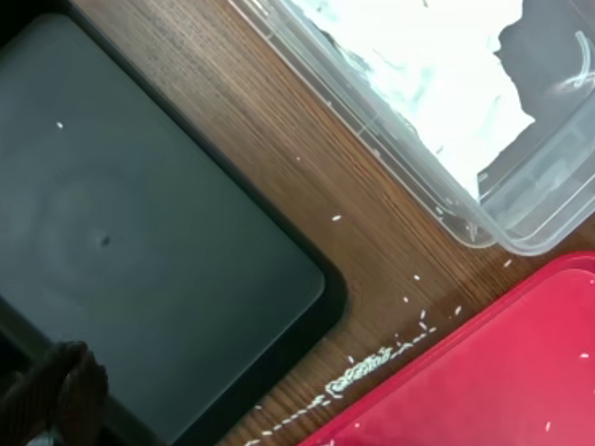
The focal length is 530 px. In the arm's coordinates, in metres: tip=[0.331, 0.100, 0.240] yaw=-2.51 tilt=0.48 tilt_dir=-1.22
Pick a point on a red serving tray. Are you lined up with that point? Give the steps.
Red serving tray: pixel (487, 408)
Spot straight below the gripper: (299, 237)
Error right in the picture ≈ 0.130 m
Error up in the picture ≈ -0.120 m
Picture right, in the arm's axes = (cos(yaw), sin(yaw)) = (cos(-2.51), sin(-2.51)) = (-0.807, -0.590)
Picture up, in the arm's axes = (-sin(yaw), cos(yaw)) = (0.590, -0.807)
Move = error right × picture right + error up × picture up = 0.130 × (-0.807, -0.590) + (-0.120) × (0.590, -0.807) = (-0.176, 0.020) m
Goal = tip + move = (0.331, 0.100) + (-0.176, 0.020) = (0.155, 0.120) m
Distance to move = √((-0.176)² + 0.020²) = 0.177 m
Lined up (within 0.02 m)? 0.177 ≥ 0.02, so no
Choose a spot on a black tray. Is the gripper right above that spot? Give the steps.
Black tray: pixel (50, 218)
Spot straight below the gripper: (299, 237)
Error right in the picture ≈ -0.153 m
Error up in the picture ≈ 0.013 m
Picture right, in the arm's axes = (cos(yaw), sin(yaw)) = (cos(-2.51), sin(-2.51)) = (-0.807, -0.590)
Picture up, in the arm's axes = (-sin(yaw), cos(yaw)) = (0.590, -0.807)
Move = error right × picture right + error up × picture up = -0.153 × (-0.807, -0.590) + 0.013 × (0.590, -0.807) = (0.131, 0.080) m
Goal = tip + move = (0.331, 0.100) + (0.131, 0.080) = (0.462, 0.180) m
Distance to move = √(0.131² + 0.080²) = 0.153 m
Lined up (within 0.02 m)? 0.153 ≥ 0.02, so no
